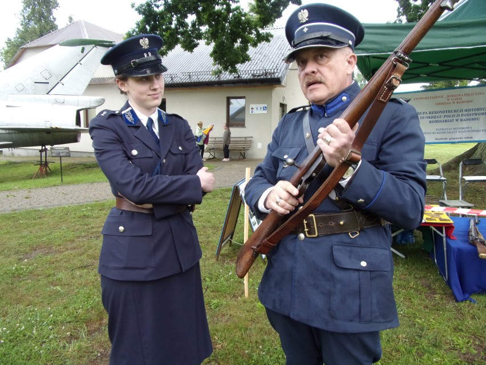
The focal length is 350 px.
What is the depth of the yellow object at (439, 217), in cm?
391.8
